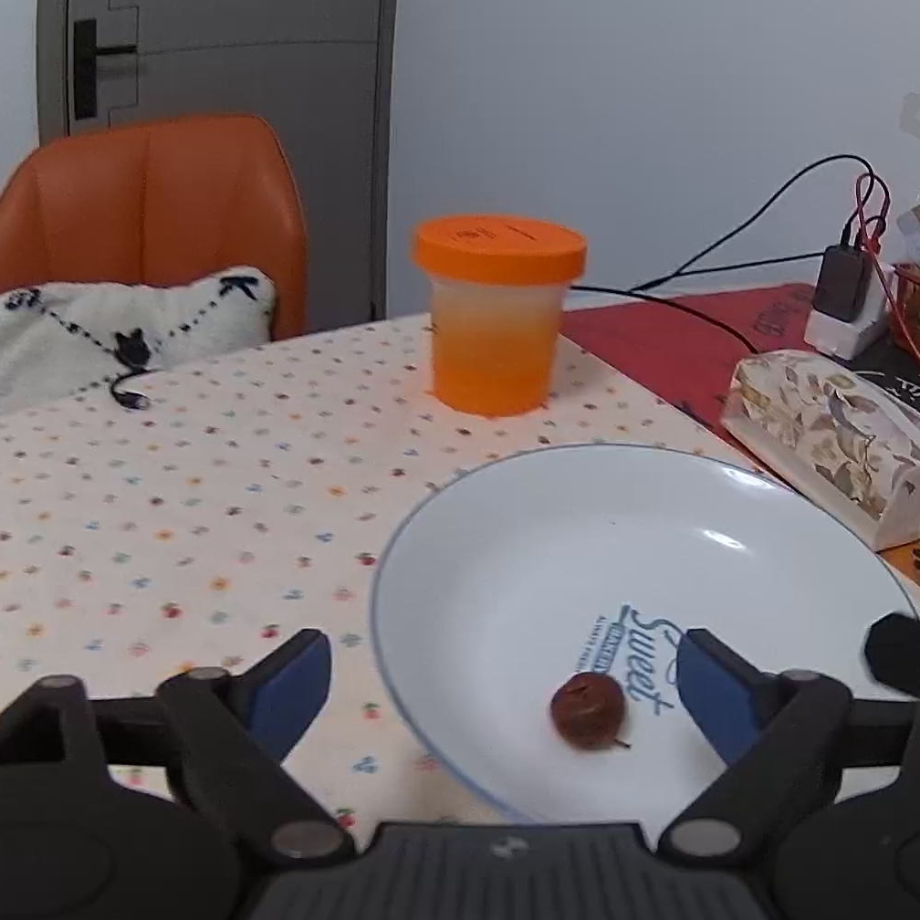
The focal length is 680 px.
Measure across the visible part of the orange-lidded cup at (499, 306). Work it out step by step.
Real size ≈ 12.6 cm
Endpoints: (499, 214), (499, 417)
Size in pixels = 417 - 214 = 203 px
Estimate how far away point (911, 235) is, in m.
0.616
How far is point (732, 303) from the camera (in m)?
0.657
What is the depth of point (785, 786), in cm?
6.9
